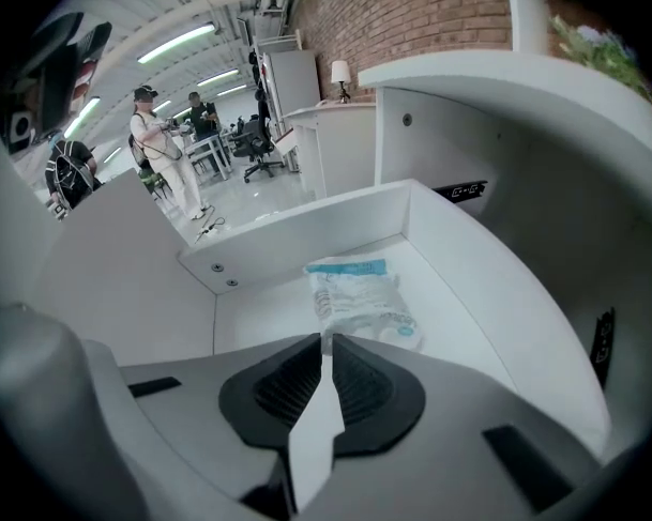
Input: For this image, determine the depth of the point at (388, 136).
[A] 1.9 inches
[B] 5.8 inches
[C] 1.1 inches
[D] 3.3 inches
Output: B
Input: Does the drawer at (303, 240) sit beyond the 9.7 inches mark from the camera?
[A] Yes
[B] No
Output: B
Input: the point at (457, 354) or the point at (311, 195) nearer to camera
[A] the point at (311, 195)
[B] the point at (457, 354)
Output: B
